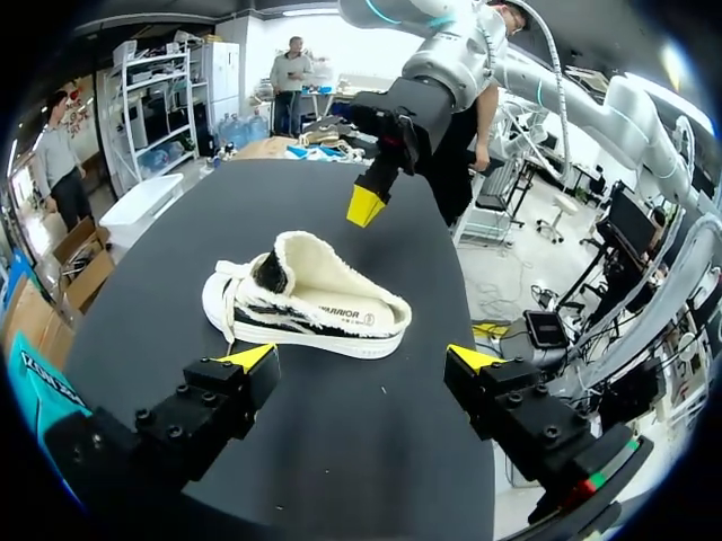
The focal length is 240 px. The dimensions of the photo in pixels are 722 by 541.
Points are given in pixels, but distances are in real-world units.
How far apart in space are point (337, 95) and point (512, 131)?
9.989 feet

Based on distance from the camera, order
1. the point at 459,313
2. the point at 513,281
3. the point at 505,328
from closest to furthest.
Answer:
the point at 459,313
the point at 505,328
the point at 513,281

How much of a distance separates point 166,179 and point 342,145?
92.5 centimetres

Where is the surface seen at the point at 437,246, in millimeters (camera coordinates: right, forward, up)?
(140, 437, 36)

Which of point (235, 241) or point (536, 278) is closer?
point (235, 241)

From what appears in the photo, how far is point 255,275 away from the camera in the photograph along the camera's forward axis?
8.83 inches

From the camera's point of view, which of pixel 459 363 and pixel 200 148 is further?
pixel 200 148

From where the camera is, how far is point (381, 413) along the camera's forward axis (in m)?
0.220

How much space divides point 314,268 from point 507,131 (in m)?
2.047

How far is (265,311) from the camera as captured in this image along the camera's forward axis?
0.755 feet

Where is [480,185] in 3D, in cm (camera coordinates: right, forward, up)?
(73.2, 131.2, 50.1)

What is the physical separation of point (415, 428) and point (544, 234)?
9.122 feet

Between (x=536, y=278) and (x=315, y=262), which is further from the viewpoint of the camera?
(x=536, y=278)

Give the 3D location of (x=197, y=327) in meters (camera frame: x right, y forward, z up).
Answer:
(-0.224, 0.260, -0.085)

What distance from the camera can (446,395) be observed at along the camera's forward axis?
0.783 ft

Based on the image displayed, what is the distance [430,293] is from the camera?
351mm

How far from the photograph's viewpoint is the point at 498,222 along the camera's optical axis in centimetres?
163.2

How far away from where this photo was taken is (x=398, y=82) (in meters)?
0.209

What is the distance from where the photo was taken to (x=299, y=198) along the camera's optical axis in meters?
0.511

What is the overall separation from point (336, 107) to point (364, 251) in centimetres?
403.5

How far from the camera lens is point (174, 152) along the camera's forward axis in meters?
2.149

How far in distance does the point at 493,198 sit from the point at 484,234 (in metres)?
0.304

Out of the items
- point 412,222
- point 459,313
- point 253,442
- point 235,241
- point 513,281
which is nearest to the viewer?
point 253,442
